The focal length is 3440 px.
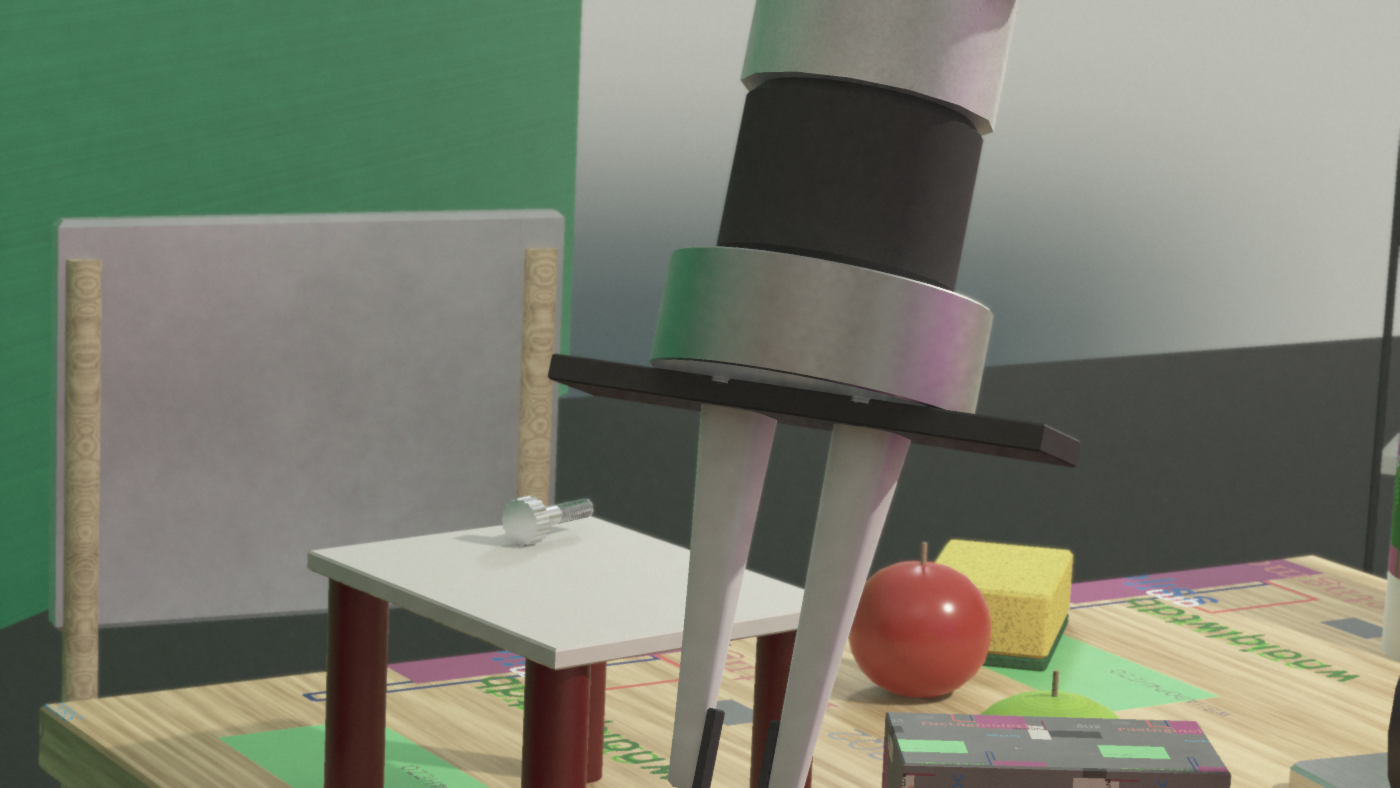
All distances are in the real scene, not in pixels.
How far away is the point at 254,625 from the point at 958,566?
3.17m

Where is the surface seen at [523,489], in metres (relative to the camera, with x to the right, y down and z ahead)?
(-0.146, 0.079, 2.842)

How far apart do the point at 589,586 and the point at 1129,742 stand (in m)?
0.21

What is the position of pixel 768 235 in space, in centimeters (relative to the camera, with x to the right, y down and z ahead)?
(1.5, -3.4, 73.2)

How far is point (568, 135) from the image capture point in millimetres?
6341

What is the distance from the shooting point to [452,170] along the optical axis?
19.288 ft

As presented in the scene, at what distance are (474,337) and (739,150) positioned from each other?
6.782 ft

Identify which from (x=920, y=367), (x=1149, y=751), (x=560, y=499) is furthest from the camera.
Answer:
(x=560, y=499)

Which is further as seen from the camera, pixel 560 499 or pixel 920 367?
pixel 560 499

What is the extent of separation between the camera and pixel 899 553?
5.32 metres

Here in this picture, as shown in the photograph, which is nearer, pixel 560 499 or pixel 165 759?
pixel 165 759

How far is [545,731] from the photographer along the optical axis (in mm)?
1238

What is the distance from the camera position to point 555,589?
1306mm

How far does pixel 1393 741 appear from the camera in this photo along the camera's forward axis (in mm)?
1195

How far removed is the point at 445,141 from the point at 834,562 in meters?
5.15

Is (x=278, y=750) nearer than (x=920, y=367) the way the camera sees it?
No

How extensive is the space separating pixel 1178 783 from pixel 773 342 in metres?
0.55

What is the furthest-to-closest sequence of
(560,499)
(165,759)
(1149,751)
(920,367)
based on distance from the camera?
1. (560,499)
2. (165,759)
3. (1149,751)
4. (920,367)

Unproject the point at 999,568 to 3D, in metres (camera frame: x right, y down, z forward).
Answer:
(0.145, 0.084, 1.662)

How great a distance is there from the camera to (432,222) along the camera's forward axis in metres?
2.77

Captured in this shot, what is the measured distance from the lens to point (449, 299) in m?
2.79

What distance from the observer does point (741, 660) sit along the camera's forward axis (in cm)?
161.9

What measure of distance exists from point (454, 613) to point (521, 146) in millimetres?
4906
